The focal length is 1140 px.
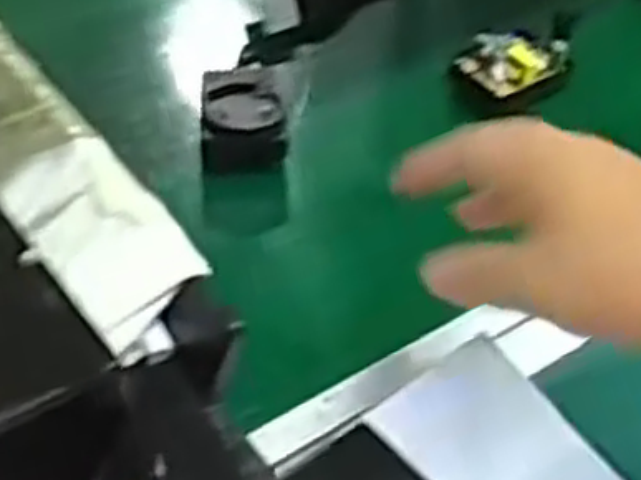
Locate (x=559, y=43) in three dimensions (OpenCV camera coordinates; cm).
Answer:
(12.3, -10.0, 58.7)

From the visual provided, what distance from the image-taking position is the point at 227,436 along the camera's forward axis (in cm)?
41.7

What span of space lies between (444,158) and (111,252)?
0.129 m

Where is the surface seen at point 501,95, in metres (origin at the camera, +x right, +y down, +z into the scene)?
(0.090, -0.071, 0.565)

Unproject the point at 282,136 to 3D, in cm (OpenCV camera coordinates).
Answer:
(-1.7, -4.7, 53.2)

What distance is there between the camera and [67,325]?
32.7 cm

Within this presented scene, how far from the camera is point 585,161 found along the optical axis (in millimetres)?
339

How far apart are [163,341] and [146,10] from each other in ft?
1.669

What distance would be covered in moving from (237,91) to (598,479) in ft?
0.821

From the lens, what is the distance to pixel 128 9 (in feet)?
2.892

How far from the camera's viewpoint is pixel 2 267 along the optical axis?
1.103 feet

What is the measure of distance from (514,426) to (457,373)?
0.100 ft

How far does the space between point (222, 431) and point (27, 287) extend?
0.373ft

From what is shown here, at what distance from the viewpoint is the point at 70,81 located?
0.878 m

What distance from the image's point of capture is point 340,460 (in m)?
0.359

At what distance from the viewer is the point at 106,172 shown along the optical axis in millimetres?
449

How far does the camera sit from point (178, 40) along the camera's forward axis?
892 mm
